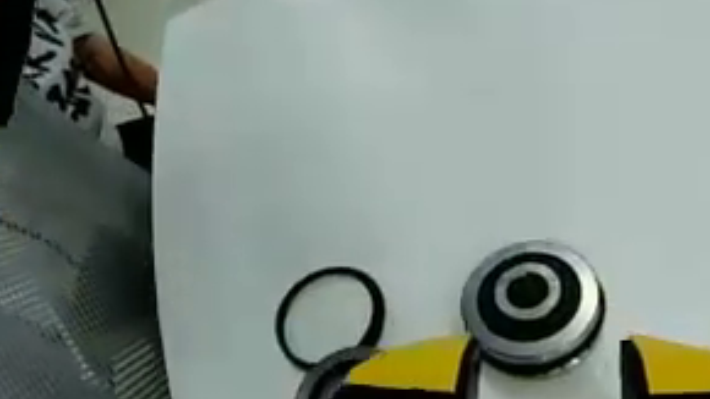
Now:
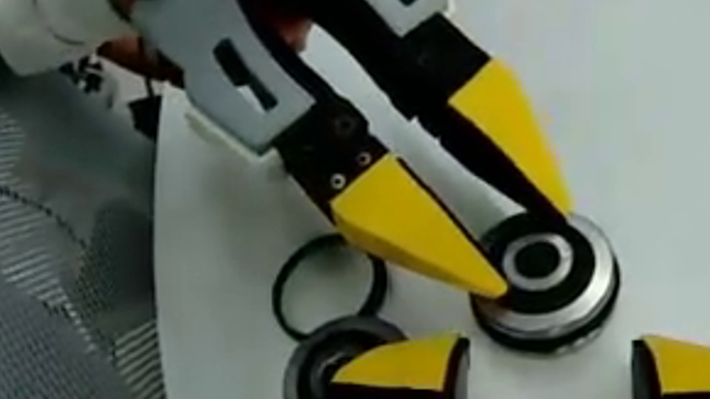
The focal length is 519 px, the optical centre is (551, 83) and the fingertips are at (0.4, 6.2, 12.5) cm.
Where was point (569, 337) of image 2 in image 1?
[560, 361]
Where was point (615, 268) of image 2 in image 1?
[601, 295]
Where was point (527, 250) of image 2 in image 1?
[518, 281]
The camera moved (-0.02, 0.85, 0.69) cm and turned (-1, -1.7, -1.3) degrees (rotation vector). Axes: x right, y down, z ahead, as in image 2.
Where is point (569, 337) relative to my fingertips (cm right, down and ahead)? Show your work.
Same point in image 1: (560, 361)
Lens distortion: too large to triangulate
Depth by eye ≈ 12.8 cm
Right of the camera ≈ 0.5 cm
Down from the camera ≈ 6.9 cm
From the fingertips = (right, down, depth) − fingertips = (0.5, 6.9, 12.8) − (0.4, 6.2, 12.5) = (0.1, 0.7, 0.3) cm
If I closed now, would that point be between the fingertips? yes
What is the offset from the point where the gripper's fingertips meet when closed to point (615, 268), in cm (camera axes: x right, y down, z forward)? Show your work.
Same point in image 1: (601, 295)
Lens distortion: too large to triangulate
Depth by eye ≈ 13.9 cm
Right of the camera ≈ 1.8 cm
Down from the camera ≈ 5.2 cm
From the fingertips = (right, down, depth) − fingertips = (1.8, 5.2, 13.9) − (0.4, 6.2, 12.5) = (1.4, -1.0, 1.4) cm
If I closed now, would that point be between the fingertips? maybe
